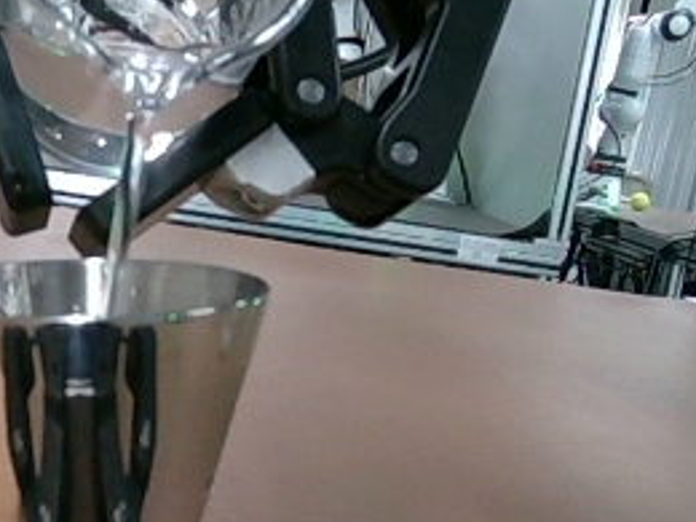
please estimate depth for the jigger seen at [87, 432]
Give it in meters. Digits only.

0.108

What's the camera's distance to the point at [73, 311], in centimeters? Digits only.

13.9

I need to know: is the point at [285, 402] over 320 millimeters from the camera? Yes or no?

Yes.

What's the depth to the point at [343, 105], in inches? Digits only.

9.0

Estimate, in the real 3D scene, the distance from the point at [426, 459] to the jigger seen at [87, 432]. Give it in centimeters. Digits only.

48.9

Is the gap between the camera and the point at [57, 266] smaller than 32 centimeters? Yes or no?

Yes.

